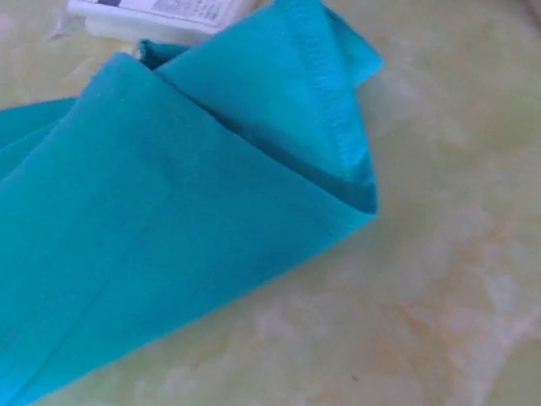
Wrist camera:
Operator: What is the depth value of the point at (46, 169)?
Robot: 21.5cm.
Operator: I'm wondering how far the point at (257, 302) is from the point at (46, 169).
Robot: It's about 10.0cm.
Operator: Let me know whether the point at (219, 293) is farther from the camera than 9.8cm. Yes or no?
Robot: Yes
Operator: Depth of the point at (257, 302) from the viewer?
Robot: Its depth is about 22.0cm.
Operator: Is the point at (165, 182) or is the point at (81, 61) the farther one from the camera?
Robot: The more distant is the point at (81, 61).
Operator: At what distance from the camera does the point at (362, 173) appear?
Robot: 21.1cm, roughly.
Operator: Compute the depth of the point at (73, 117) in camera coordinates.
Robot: Roughly 21.8cm.
